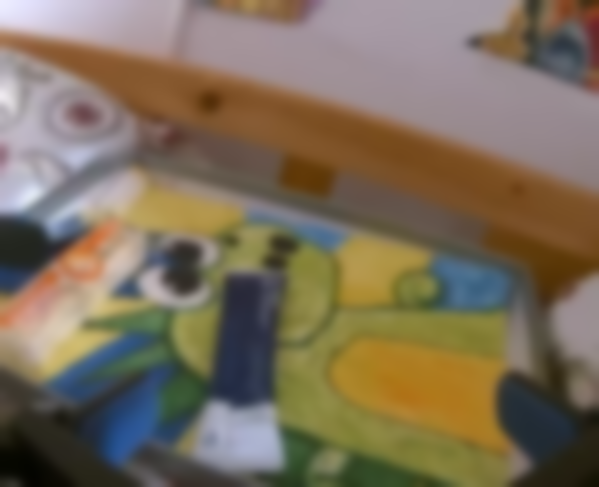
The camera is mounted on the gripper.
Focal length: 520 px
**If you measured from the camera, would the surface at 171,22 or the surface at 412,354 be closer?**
The surface at 412,354.

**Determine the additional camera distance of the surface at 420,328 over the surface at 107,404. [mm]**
254 mm.

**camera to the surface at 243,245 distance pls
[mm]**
405 mm.

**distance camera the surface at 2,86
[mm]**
384 mm.

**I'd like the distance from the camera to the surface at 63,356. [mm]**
281 mm.

